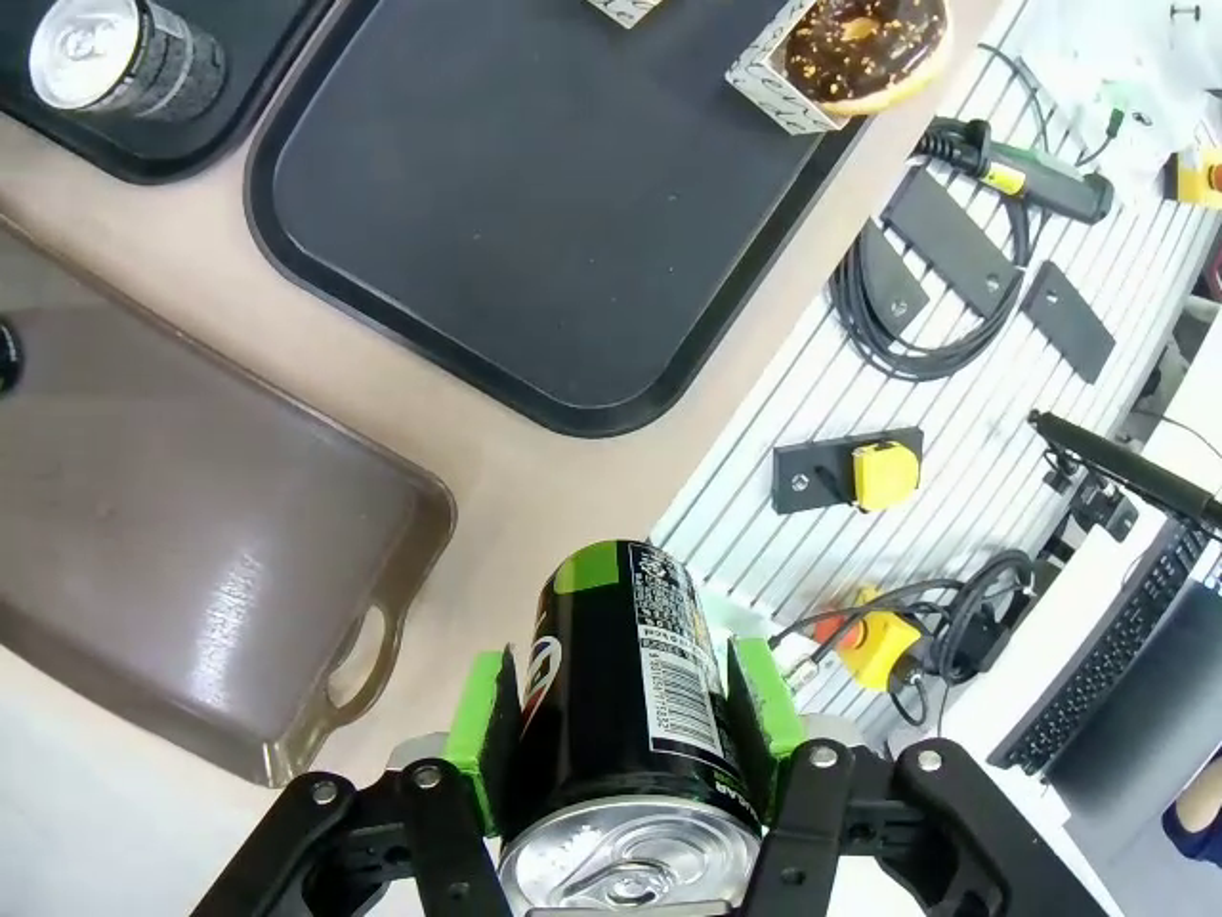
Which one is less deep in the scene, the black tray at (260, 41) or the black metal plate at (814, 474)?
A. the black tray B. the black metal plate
A. the black tray
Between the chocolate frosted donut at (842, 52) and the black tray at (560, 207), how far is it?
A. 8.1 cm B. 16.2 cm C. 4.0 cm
B. 16.2 cm
